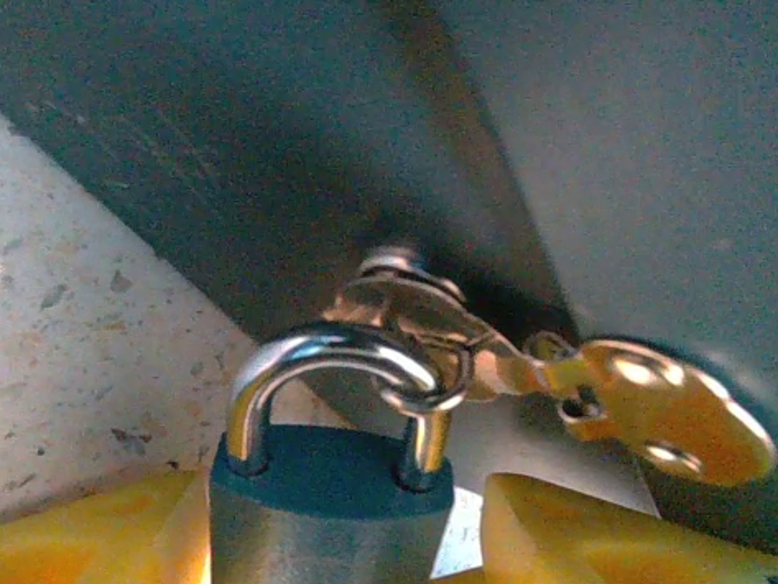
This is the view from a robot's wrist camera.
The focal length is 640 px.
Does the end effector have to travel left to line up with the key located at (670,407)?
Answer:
No.
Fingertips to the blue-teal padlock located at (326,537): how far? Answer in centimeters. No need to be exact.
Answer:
3
